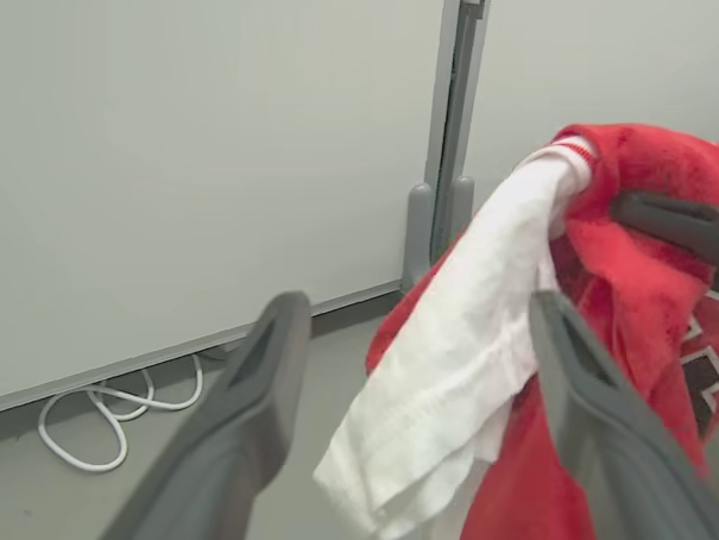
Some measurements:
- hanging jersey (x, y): (x=628, y=250)
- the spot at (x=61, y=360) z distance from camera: 71.7cm.
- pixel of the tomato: Can't see any tomato.
